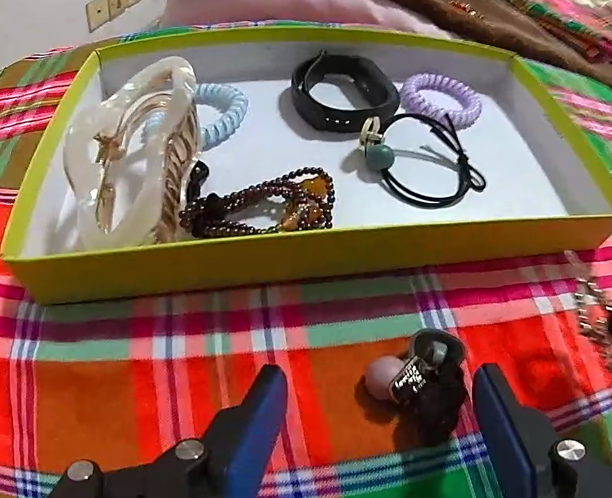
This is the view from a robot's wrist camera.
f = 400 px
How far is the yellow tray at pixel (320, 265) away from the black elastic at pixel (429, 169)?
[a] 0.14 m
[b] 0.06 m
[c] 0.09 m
[c]
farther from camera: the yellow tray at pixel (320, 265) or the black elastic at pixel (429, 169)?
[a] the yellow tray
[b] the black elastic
[b]
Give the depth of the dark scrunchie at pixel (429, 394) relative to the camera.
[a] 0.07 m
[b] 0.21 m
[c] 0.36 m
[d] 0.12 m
[d]
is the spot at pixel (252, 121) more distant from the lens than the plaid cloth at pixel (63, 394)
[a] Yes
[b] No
[a]
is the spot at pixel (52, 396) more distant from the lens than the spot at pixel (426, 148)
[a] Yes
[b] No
[b]
